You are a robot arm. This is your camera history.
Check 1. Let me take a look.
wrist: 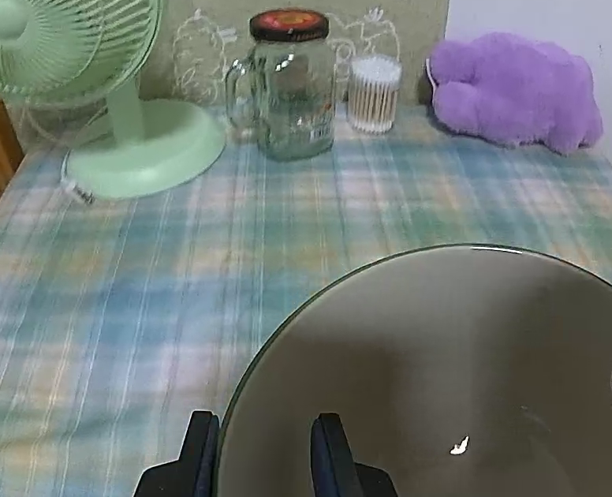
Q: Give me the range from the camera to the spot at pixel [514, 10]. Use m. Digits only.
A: 0.494
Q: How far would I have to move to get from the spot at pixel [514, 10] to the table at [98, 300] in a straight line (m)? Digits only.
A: 0.546
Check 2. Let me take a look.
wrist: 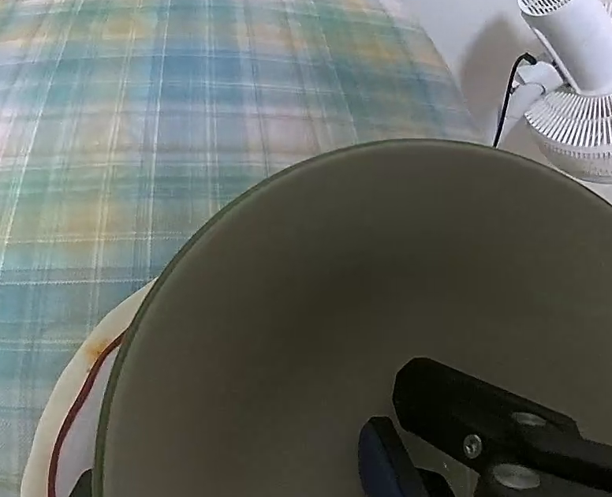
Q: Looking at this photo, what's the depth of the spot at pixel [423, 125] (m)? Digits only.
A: 0.316
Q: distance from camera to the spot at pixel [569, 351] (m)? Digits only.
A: 0.105
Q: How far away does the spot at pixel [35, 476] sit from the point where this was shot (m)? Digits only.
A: 0.120
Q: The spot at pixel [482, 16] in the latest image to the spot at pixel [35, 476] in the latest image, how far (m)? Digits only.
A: 0.753
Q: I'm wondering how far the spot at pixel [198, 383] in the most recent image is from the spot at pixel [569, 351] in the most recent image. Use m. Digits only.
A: 0.088
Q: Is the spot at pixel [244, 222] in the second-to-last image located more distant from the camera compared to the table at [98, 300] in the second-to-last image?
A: yes
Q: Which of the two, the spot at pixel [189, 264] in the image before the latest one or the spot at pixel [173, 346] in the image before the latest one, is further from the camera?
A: spot at pixel [189, 264] in the image before the latest one
